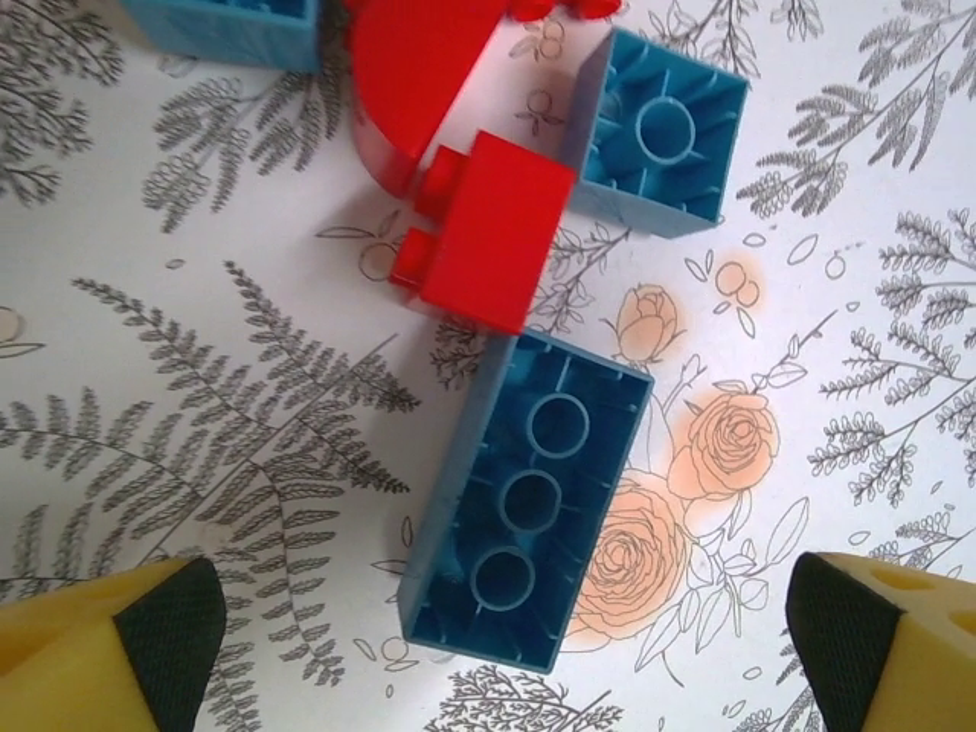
how much to nudge the hand left or right for the square blue brick near (272, 34)
Roughly is fine.
=> 4 cm left
how far do the fingers have to go forward to get to the square blue brick near (272, 34)
Roughly is fine.
=> roughly 5 cm
Does pointing the jaws straight at the square blue brick near (272, 34) require an upward or a downward shift in the gripper camera image?
=> up
